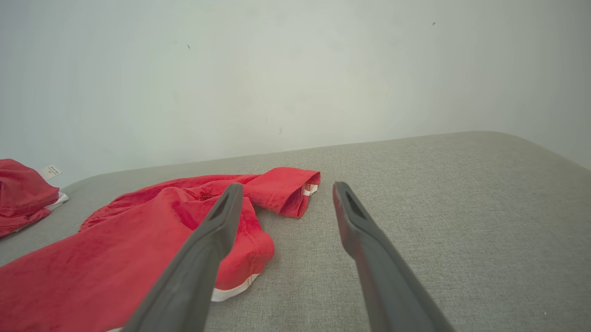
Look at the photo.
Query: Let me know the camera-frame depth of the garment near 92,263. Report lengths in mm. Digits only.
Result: 225
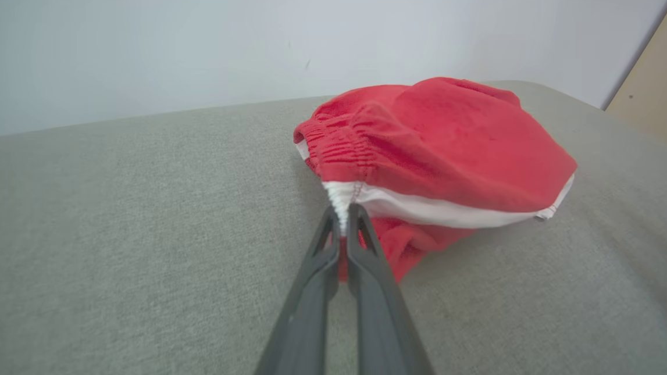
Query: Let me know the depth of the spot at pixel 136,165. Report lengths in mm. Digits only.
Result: 240
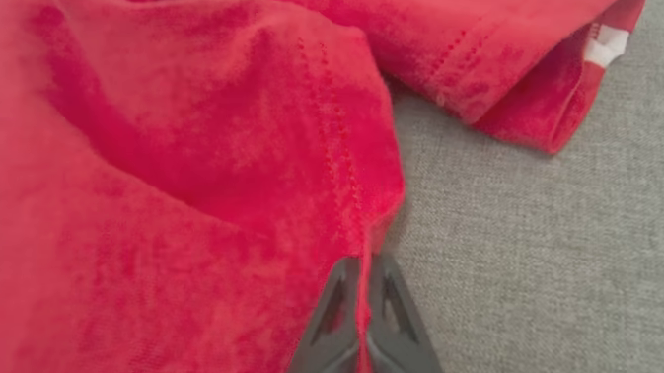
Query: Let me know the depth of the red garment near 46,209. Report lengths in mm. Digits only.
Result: 124
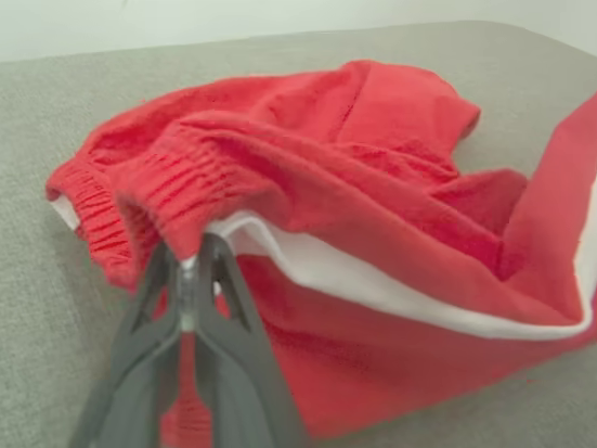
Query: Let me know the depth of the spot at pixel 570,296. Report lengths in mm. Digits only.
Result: 193
